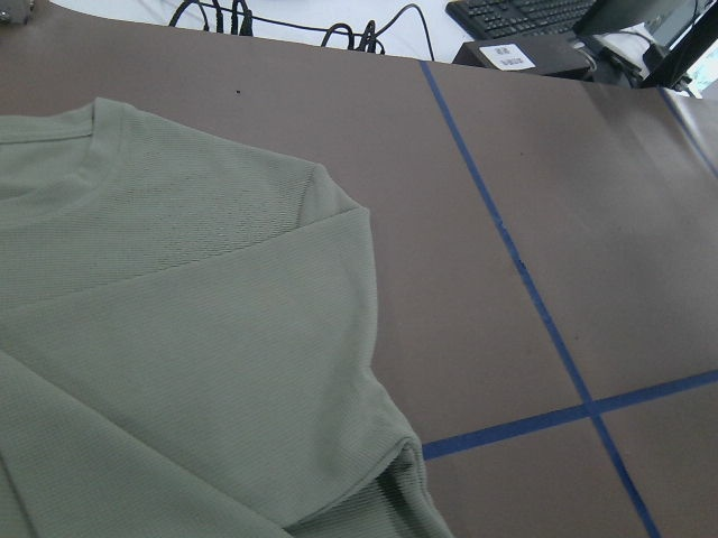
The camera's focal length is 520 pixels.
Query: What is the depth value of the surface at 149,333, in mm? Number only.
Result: 311
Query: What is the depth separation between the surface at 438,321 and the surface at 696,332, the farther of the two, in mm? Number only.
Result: 97
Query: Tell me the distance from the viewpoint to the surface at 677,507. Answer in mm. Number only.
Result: 375
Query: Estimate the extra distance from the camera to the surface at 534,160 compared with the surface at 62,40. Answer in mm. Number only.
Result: 138
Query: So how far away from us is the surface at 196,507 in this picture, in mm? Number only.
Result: 267
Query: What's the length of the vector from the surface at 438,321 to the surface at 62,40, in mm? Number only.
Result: 368
